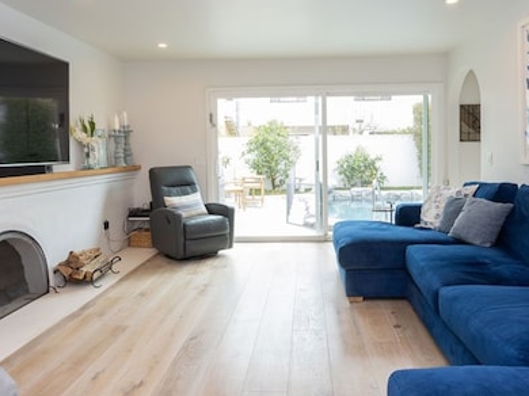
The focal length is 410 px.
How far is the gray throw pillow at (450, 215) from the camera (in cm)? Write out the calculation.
Edge pixels: (458, 196), (442, 232)
Real span ≈ 33.7 cm
Span in the image = sqrt((458 - 442)^2 + (232 - 196)^2) = 39 px
Distance = focal length * real span / span in the image = 410 * 33.7 / 39 = 354.3 cm
